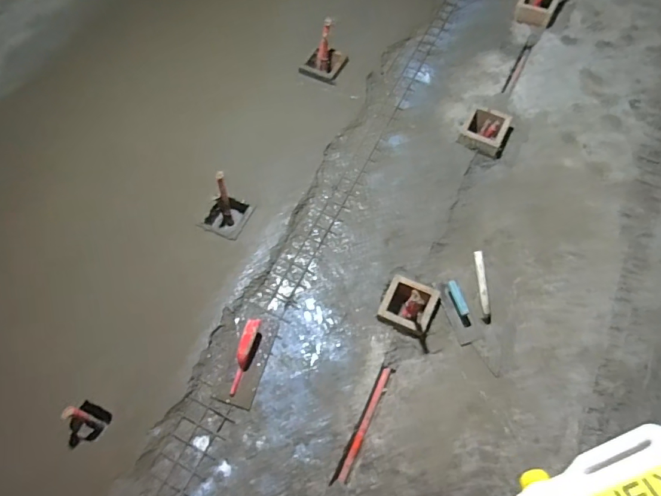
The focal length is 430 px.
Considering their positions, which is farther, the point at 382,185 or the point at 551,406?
the point at 382,185

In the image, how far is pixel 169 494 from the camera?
1.207 m

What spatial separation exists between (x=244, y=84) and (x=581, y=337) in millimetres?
1521

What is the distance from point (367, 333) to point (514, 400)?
48.7 cm

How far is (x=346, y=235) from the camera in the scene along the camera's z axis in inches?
60.52

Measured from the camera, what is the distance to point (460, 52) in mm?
1871

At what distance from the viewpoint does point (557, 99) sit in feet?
5.767

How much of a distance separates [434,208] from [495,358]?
56.4 centimetres

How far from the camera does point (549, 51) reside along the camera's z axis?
6.153 feet

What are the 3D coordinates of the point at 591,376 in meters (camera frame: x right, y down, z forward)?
(0.807, 0.396, 1.334)

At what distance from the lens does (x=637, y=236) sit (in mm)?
1476

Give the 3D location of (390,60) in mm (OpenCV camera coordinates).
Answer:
(257, -803, 1853)

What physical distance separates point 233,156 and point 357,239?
1.803ft

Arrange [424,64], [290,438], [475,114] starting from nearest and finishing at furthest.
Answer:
[290,438]
[475,114]
[424,64]

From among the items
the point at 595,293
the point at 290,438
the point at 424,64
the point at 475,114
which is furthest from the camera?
the point at 424,64

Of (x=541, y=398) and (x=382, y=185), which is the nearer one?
(x=541, y=398)

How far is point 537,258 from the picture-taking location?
1.479m

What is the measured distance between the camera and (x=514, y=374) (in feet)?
4.406

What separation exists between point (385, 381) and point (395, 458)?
21.6 centimetres

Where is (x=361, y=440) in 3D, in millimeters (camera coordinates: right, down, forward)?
(94, 574, 1292)

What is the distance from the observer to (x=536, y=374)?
134.0cm

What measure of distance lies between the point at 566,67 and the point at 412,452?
5.426 ft
